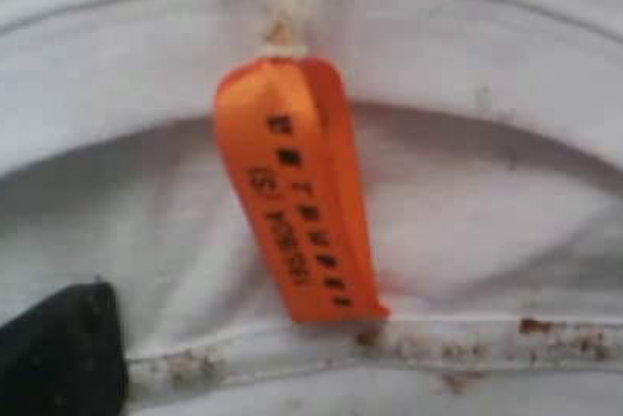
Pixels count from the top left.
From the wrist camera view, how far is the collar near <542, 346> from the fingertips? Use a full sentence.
Distance from the claw tips to the collar near <542, 346> is estimated at 2.8 centimetres.

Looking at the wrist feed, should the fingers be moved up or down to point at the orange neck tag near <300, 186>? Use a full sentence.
To aim directly at the orange neck tag near <300, 186>, the end effector must shift, in its own camera frame, up.

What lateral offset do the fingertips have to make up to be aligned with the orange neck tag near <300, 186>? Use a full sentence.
For the fingers to line up with the orange neck tag near <300, 186>, the hand should shift 1.7 centimetres to the left.

